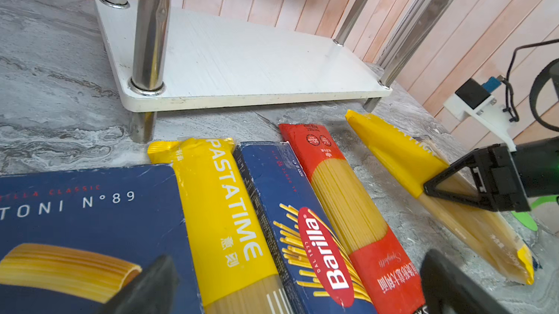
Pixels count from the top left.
Q1. What is the projected distance from the fingertips to the yellow plastic bag at (x=478, y=226) along the approach direction?
[1] 16 cm [2] 24 cm
A1. 1

Q2. How far is the wide dark blue cardboard box at (x=336, y=313) in front of your fingers, counting only the direction they point?
[1] 5 cm [2] 3 cm [3] 9 cm
A2. 1

Q3. Check whether the wide dark blue cardboard box at (x=336, y=313) lies right of the TCP.
[1] No [2] Yes
A3. 2

Q4. Hand frame: the wide dark blue cardboard box at (x=336, y=313)'s up/down offset from the tool axis?
[1] down by 12 cm [2] up by 12 cm
A4. 1

